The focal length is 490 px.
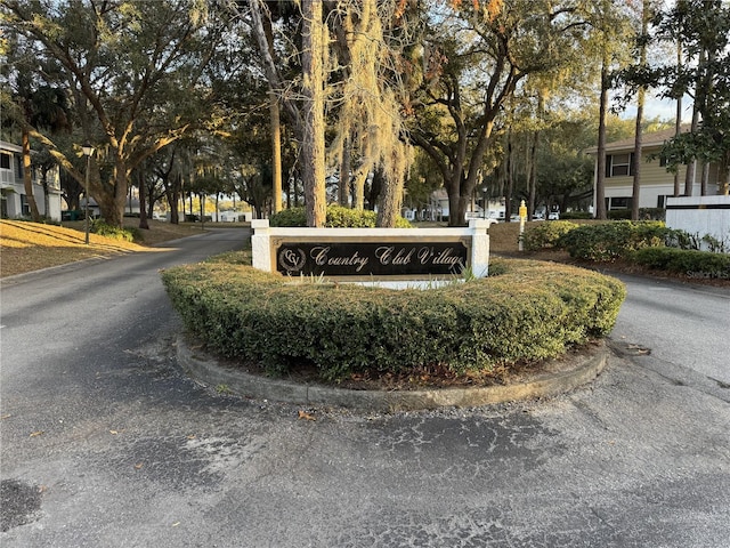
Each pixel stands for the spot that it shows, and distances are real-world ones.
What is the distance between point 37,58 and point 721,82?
23.0 metres

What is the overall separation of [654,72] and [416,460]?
1445 cm

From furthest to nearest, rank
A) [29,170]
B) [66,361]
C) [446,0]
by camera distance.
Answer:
[29,170]
[446,0]
[66,361]

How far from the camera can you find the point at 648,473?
301cm

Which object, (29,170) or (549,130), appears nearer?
(29,170)

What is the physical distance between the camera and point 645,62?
1506 centimetres

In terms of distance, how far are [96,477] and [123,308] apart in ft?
18.5

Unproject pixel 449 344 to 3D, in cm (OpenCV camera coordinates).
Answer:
(68, 56, 391)

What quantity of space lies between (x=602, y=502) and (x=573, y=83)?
20.0 m

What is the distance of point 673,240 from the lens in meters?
12.8

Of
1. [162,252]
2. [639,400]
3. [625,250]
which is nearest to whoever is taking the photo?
[639,400]

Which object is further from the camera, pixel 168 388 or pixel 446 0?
pixel 446 0

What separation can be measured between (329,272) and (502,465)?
4181 mm

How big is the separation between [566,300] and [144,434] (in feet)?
12.2

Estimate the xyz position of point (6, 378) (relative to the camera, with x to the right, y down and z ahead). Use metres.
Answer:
(-3.48, 1.01, 4.76)

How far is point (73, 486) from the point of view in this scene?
9.36 ft

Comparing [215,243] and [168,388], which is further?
[215,243]

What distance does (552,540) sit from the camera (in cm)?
240

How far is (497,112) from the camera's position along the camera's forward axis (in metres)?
22.4

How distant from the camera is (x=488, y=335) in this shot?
3.95 m

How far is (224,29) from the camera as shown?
17.9 metres

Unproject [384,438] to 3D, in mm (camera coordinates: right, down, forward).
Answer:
(139, 1146, 3408)

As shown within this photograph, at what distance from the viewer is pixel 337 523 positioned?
251cm
